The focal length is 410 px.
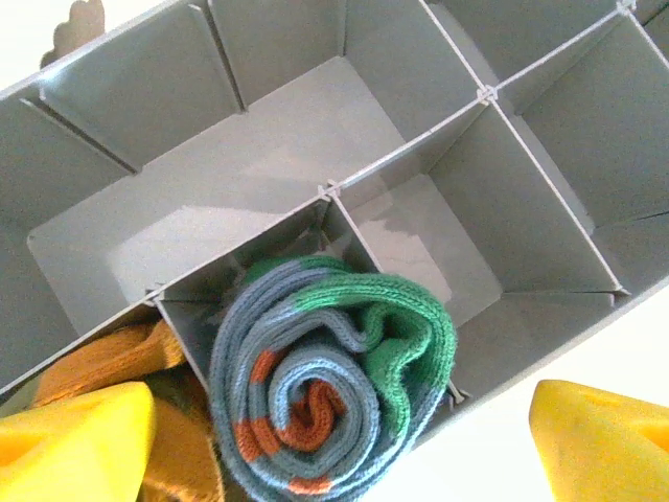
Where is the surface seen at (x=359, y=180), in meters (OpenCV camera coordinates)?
(0.008, -0.022, 0.132)

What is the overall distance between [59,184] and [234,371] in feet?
0.42

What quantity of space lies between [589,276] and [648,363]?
104mm

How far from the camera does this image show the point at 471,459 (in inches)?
7.50

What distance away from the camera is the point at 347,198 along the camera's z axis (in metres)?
0.15

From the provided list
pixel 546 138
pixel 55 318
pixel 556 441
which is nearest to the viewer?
pixel 556 441

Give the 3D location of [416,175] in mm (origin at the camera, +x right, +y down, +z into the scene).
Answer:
(39, -36, 197)

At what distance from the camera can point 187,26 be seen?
0.14 m

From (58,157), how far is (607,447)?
7.44 inches

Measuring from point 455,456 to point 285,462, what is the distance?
0.12 metres

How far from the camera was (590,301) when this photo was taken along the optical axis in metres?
0.14

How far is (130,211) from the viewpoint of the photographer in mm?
194

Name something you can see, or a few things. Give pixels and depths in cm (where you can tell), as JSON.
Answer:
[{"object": "rolled sock", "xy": [335, 397]}, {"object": "compartment tray", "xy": [261, 157], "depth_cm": 20.0}]

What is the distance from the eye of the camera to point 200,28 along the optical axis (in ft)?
0.47

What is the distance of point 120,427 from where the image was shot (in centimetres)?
8.2

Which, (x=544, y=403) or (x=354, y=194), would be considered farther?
(x=354, y=194)

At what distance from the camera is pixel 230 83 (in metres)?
0.18

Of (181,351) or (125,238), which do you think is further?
(125,238)
